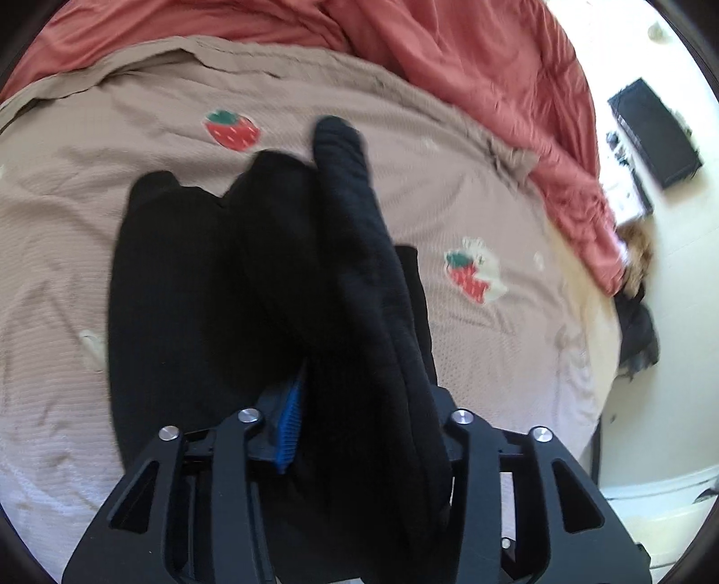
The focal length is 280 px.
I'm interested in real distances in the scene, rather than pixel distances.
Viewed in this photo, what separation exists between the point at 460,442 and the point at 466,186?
36.8 centimetres

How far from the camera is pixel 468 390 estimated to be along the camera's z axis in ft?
0.783

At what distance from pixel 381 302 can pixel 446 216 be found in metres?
0.251

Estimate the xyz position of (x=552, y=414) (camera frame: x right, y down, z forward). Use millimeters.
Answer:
(283, 173, 299)

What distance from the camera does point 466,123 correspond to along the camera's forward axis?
0.375 m

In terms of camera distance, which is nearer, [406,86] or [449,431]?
[449,431]

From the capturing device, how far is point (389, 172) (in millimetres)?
284

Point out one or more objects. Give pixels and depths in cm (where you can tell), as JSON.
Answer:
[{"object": "black garment", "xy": [216, 287]}, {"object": "rumpled red duvet", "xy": [494, 80], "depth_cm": 39.8}, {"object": "black box", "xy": [653, 135]}, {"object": "beige strawberry-print blanket", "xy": [449, 188], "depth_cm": 32.9}]

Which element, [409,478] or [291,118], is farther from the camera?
[291,118]

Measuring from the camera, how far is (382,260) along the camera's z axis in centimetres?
9.5

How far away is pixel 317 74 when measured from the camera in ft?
0.892

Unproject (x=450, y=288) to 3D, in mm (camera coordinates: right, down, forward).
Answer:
(94, -7, 267)

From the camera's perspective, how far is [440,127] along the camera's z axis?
0.355 metres

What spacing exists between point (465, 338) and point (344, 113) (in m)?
0.284

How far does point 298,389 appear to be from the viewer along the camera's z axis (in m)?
0.093

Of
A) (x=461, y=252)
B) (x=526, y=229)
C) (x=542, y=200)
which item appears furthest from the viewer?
(x=542, y=200)

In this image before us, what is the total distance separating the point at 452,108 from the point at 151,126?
425 mm

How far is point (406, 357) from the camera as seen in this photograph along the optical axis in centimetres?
8.5
